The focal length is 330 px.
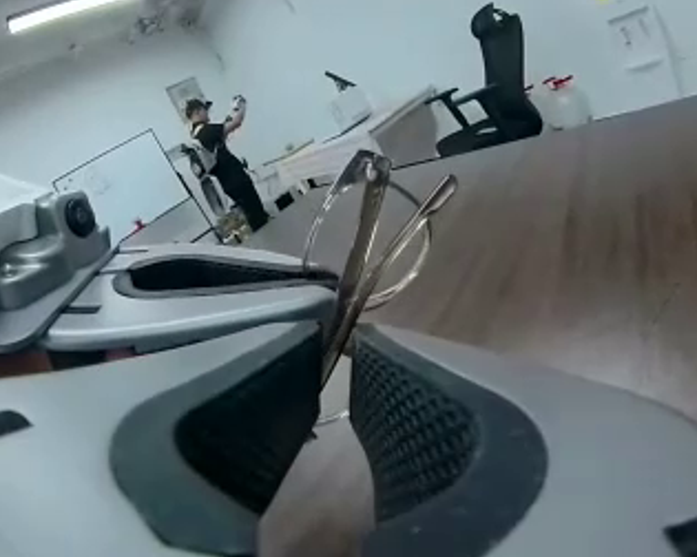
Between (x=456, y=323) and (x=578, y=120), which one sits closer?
(x=456, y=323)

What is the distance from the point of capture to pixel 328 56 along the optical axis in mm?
2632

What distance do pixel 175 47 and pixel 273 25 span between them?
63.42 inches

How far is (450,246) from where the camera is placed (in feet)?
1.592

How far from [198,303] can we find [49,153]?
424.5cm

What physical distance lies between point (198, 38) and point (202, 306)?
494.5 centimetres

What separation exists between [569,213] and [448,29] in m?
2.253

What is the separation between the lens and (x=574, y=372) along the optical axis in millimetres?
255

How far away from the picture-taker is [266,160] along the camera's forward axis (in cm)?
427.1

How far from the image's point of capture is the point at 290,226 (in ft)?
3.194

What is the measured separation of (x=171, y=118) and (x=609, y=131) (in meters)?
4.360

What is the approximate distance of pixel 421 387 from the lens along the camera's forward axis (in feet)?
0.301

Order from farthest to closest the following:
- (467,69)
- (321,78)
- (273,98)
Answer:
1. (273,98)
2. (321,78)
3. (467,69)

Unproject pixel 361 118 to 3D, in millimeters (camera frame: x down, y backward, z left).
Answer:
(-1173, -2280, -105)

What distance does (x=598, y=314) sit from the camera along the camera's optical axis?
274mm

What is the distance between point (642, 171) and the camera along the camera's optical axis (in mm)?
346

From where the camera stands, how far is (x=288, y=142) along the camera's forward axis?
3.848 meters

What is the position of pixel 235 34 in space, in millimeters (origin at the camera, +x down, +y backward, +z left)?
(-2807, -3112, 1375)

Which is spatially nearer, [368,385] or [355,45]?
[368,385]

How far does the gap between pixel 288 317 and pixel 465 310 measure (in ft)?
0.981

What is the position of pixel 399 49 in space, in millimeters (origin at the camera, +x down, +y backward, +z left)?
(-1769, -2201, -427)

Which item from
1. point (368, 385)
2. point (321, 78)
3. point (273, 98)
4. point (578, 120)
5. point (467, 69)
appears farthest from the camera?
point (273, 98)

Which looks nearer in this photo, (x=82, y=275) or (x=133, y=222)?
(x=82, y=275)
